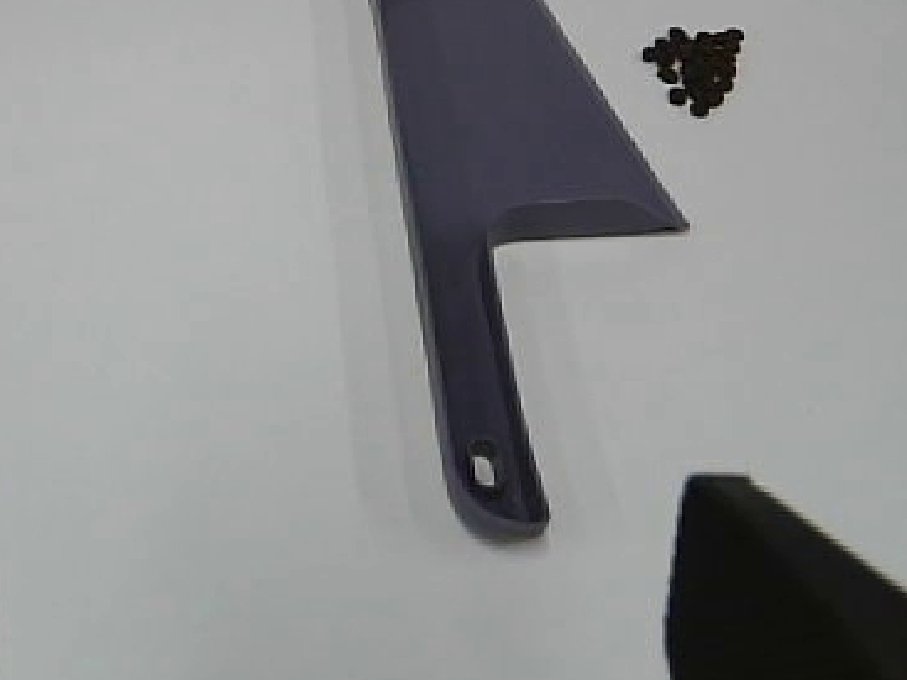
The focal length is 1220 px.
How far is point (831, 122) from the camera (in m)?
0.54
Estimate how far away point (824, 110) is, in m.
0.55
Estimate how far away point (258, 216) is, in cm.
50.5
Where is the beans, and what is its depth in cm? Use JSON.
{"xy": [695, 65], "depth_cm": 56.8}
